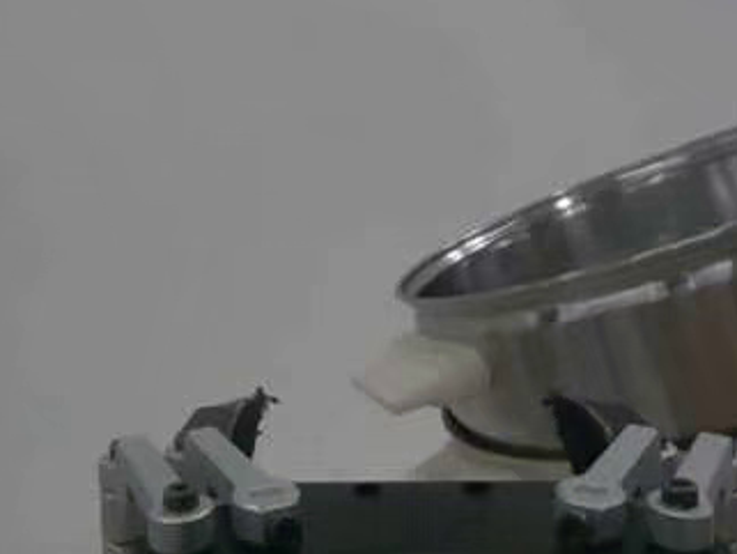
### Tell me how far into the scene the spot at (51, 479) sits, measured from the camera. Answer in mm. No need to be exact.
about 697 millimeters

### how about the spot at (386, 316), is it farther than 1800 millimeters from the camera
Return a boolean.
false

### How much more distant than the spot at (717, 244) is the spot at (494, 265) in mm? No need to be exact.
about 219 millimeters

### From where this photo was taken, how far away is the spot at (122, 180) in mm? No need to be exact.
about 676 millimeters

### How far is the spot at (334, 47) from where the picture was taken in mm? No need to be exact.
about 699 millimeters

